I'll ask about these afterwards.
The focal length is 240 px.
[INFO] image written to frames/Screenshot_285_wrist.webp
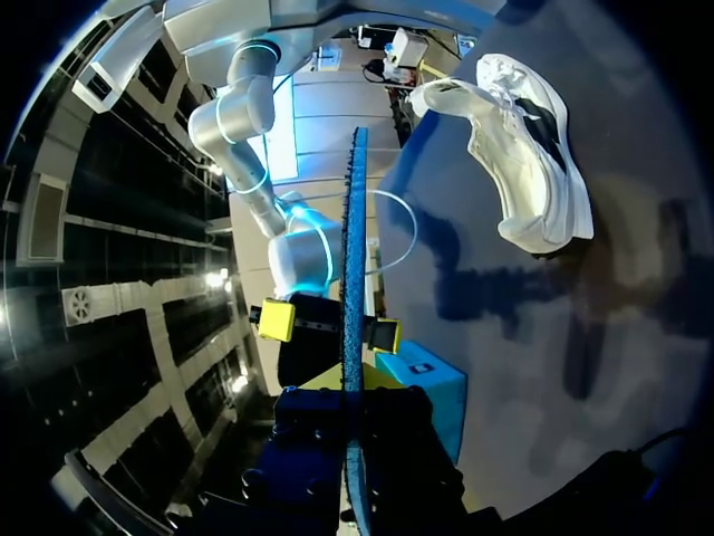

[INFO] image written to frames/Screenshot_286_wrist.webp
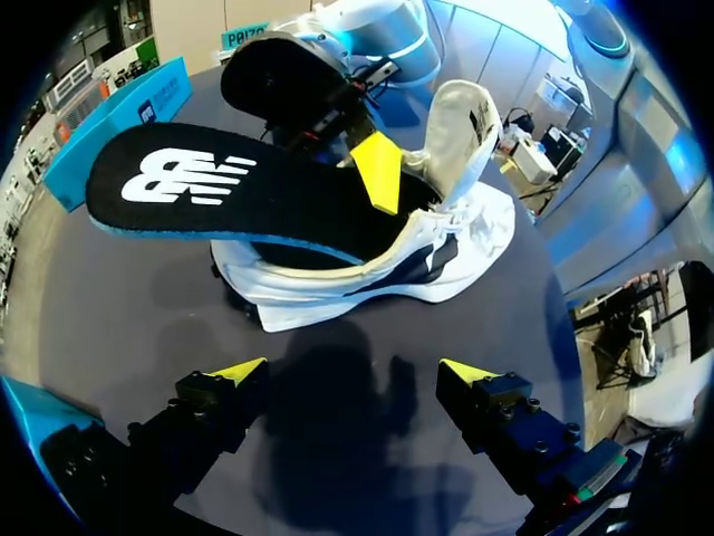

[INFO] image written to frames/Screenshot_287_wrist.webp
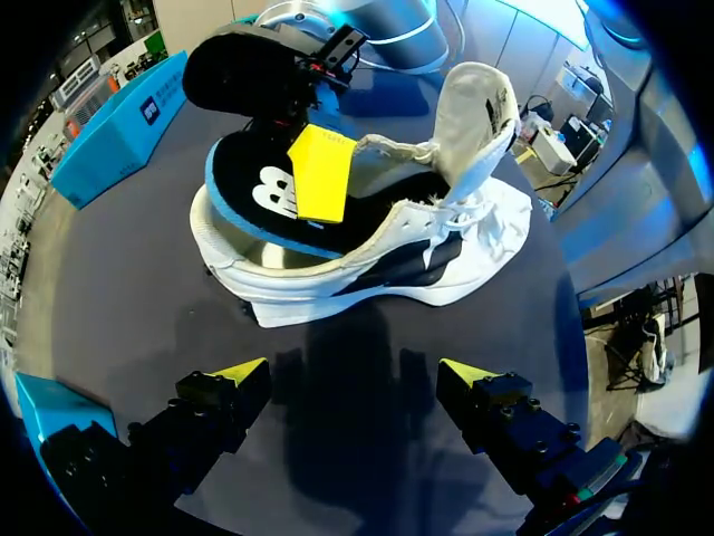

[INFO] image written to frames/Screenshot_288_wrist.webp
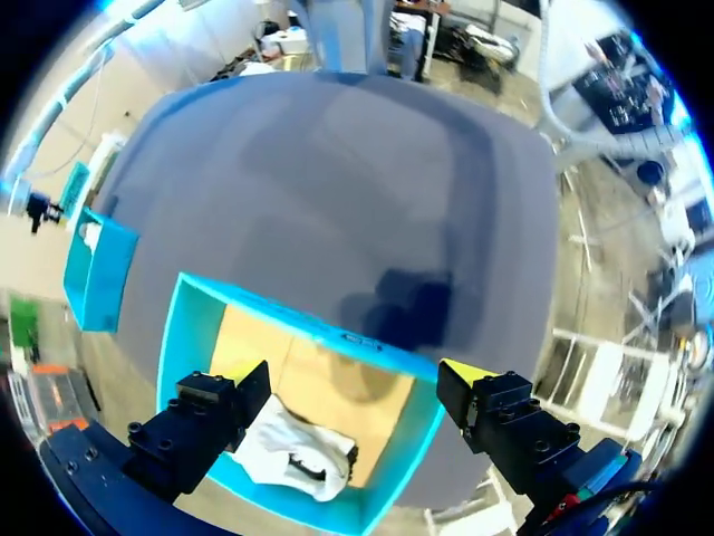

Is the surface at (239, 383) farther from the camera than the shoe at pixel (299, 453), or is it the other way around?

shoe at pixel (299, 453)

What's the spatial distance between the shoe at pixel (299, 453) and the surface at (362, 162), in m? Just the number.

0.50

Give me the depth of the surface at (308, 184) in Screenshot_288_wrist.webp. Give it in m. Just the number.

0.42

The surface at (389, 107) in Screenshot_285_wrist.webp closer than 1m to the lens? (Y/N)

N.

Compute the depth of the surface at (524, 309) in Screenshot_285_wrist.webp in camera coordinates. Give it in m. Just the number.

0.29

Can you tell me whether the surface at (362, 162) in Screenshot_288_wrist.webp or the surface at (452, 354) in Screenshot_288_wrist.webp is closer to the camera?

surface at (452, 354) in Screenshot_288_wrist.webp

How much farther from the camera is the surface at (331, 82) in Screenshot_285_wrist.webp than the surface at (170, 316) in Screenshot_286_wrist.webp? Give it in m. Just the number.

1.89

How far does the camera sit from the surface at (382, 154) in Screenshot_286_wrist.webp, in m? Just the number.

0.10

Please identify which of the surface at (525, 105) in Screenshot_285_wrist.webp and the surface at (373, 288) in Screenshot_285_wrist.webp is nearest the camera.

surface at (525, 105) in Screenshot_285_wrist.webp

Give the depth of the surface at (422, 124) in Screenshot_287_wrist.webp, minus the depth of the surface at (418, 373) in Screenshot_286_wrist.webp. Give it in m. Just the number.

0.11

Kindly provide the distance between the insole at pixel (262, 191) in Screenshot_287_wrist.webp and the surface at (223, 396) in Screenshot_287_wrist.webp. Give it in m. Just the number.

0.08

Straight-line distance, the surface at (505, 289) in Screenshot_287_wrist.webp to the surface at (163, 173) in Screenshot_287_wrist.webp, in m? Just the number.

0.50

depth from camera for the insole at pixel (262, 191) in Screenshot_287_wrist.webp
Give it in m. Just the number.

0.10

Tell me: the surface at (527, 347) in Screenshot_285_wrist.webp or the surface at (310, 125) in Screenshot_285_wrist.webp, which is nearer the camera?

surface at (527, 347) in Screenshot_285_wrist.webp

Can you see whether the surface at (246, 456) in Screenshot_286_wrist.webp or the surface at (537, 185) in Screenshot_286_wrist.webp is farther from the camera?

surface at (537, 185) in Screenshot_286_wrist.webp

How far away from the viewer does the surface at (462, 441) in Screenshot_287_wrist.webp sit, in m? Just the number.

0.16

